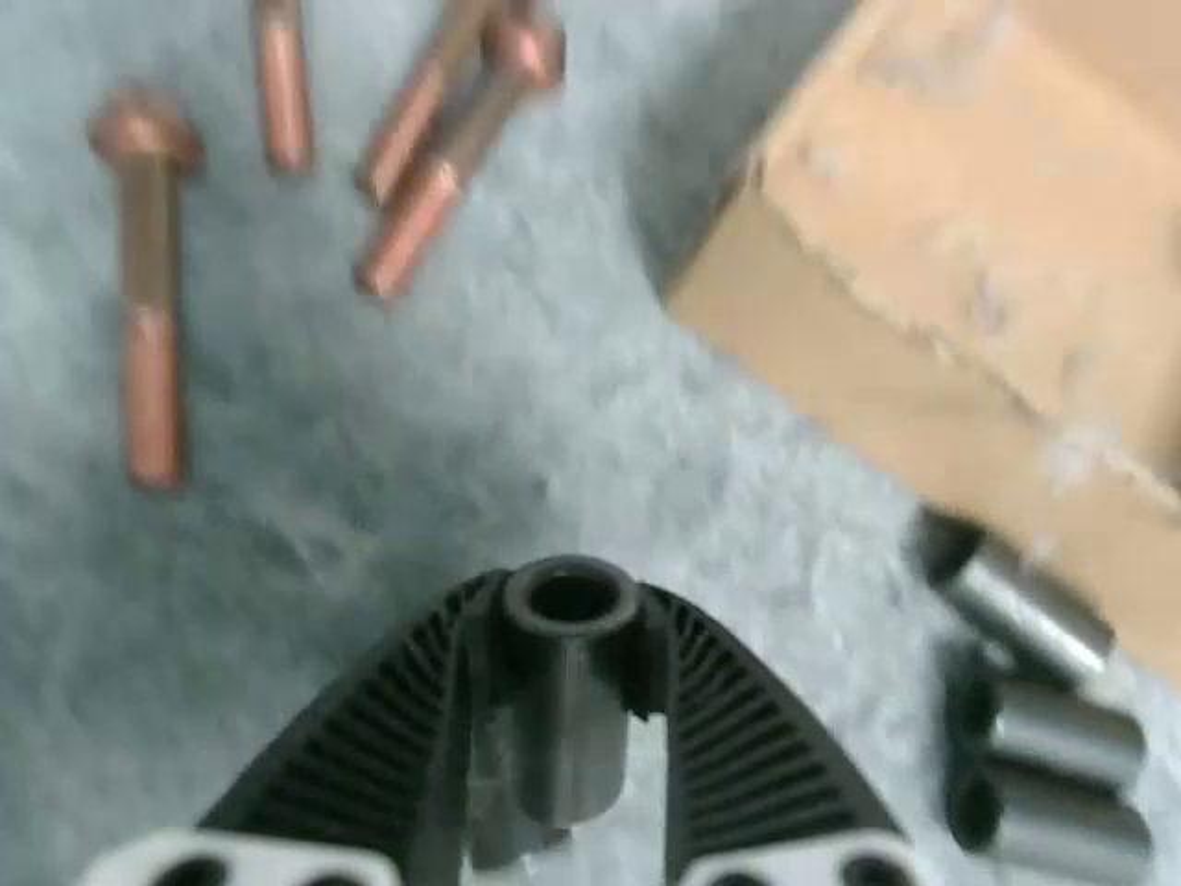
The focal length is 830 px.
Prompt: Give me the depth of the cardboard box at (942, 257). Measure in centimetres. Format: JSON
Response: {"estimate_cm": 22.3}

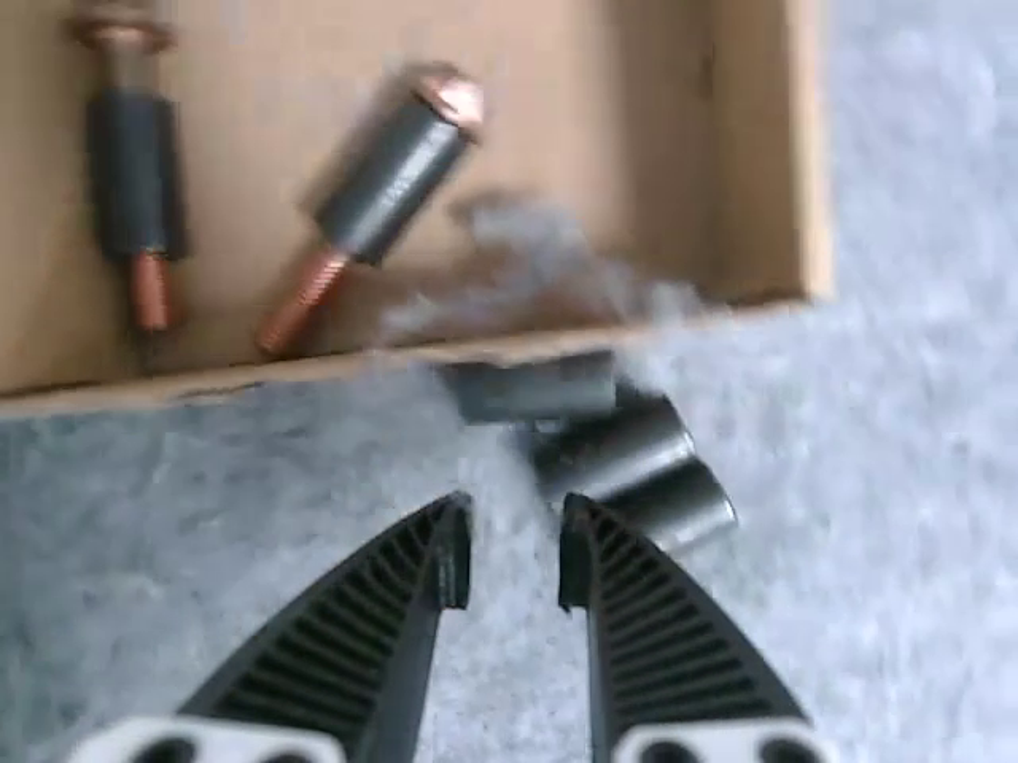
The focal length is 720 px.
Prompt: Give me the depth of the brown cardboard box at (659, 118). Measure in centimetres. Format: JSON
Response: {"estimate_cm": 17.5}

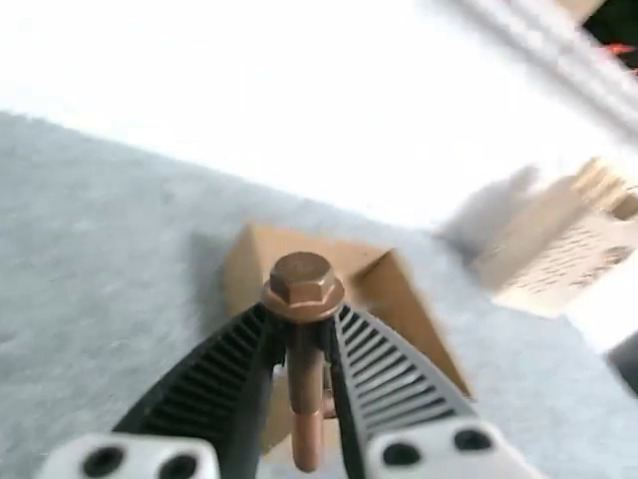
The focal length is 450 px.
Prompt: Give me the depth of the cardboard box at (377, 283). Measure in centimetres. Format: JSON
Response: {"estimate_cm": 43.9}

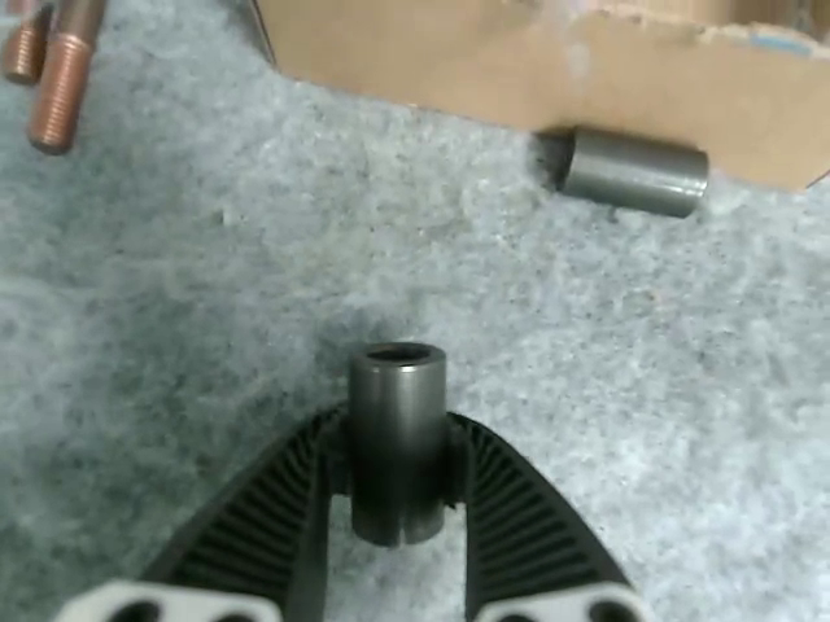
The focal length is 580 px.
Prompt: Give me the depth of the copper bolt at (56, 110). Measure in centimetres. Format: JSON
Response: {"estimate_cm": 15.1}

